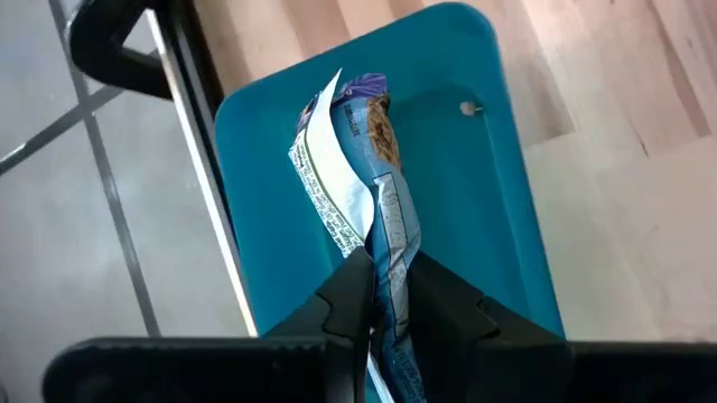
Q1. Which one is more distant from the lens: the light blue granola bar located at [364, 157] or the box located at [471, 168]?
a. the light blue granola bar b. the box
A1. b

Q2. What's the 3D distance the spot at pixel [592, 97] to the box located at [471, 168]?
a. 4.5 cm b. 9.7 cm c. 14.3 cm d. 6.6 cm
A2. d

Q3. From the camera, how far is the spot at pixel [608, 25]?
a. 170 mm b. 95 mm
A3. a

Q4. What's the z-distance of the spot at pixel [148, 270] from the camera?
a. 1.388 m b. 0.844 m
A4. a

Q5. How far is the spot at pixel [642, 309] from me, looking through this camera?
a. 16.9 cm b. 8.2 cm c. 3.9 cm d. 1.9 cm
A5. a

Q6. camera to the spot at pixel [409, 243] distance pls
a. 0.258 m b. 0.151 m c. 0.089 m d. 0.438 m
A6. c

